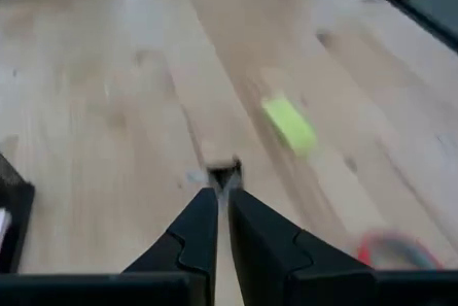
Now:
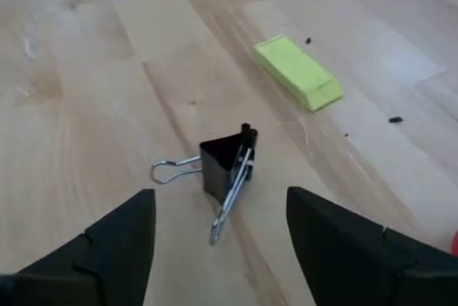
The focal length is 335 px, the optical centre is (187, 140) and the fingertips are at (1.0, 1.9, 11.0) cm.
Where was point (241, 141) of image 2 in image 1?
[234, 168]
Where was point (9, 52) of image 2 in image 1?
[94, 92]
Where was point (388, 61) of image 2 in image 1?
[360, 123]
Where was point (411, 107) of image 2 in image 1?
[366, 158]
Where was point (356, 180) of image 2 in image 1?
[314, 206]
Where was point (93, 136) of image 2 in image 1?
[144, 156]
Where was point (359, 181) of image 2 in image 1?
[316, 207]
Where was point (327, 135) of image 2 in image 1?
[302, 173]
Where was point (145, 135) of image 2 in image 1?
[178, 158]
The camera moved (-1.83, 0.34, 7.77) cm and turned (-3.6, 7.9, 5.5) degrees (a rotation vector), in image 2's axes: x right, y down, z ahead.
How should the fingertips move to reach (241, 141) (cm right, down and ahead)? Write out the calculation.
Same point in image 1: (234, 168)
Lens distortion: small
Without the rotation = (234, 168) rotated by (3.6, -7.9, -5.5) degrees = (189, 144)
Disparity in x = 189 - 241 = -52 px
Pixels from centre = 189 - 187 = 2 px
Depth = (focal length * move right - pixels from centre * move ahead) / disparity = (335 * (-1.83) - 2 * 7.77) / (-52) = (-613.05 - 15.54) / (-52) = -628.59 / (-52) = 12.1 cm
Right of the camera = (x - centre x) * depth / focal length = (241 - 187) * 12.1 / 335 = 2.0 cm
Down from the camera = (y - centre y) * depth / focal length = (141 - 140) * 12.1 / 335 = 0.0 cm
Offset = (right, down, depth) - fingertips = (2.0, 0.0, 12.1) - (1.0, 1.9, 11.0) = (1.0, -1.9, 1.1) cm
Between the fingers? no
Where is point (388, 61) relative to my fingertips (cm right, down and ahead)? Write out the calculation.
Same point in image 1: (360, 123)
Lens distortion: small
Without the rotation = (360, 123) rotated by (3.6, -7.9, -5.5) degrees = (303, 90)
Disparity in x = 303 - 388 = -85 px
Pixels from centre = 303 - 187 = 116 px
Depth = (focal length * move right - pixels from centre * move ahead) / disparity = (335 * (-1.83) - 116 * 7.77) / (-85) = (-613.05 - 901.32) / (-85) = -1514.37 / (-85) = 17.8 cm
Right of the camera ~ 10.8 cm
Down from the camera ~ -4.3 cm
Offset = (right, down, depth) - fingertips = (10.8, -4.3, 17.8) - (1.0, 1.9, 11.0) = (9.8, -6.2, 6.8) cm
Between the fingers? no
